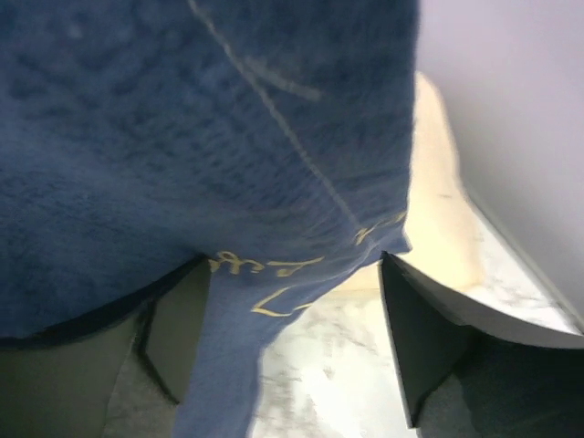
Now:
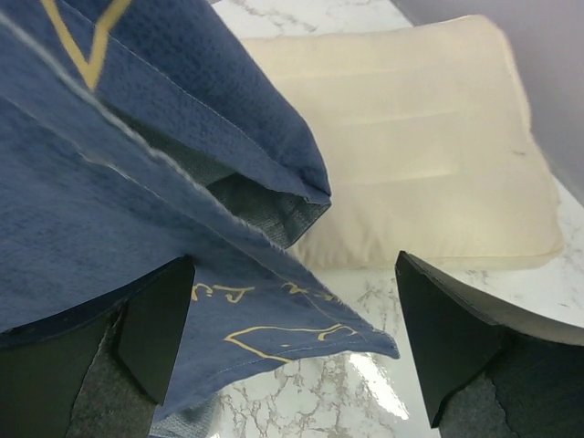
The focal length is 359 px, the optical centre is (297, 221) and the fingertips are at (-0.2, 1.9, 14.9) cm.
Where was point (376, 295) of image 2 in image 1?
[321, 323]
